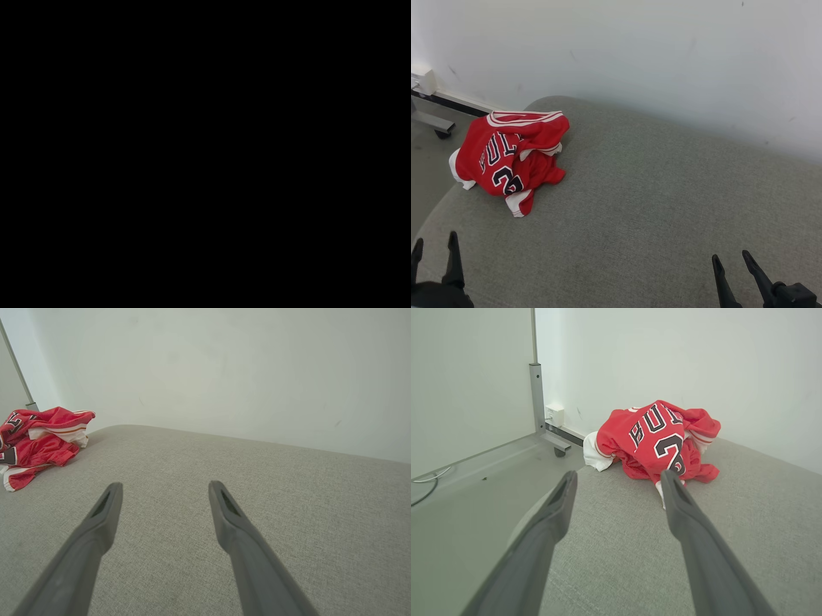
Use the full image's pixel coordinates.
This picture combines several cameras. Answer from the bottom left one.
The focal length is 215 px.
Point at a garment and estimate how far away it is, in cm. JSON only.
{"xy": [32, 441], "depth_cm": 40.6}
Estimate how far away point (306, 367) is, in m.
0.449
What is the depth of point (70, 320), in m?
0.765
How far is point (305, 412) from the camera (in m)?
0.491
